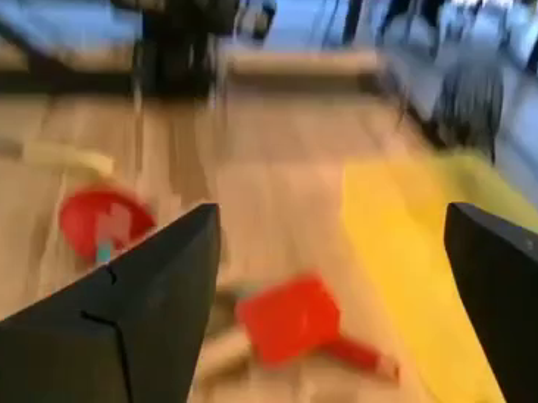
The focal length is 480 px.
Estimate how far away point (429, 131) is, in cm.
73.1
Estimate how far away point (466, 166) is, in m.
0.585
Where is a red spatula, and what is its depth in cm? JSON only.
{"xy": [291, 318], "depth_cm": 39.9}
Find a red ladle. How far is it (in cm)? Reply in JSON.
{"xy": [106, 224], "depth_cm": 46.4}
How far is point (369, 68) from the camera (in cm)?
87.9
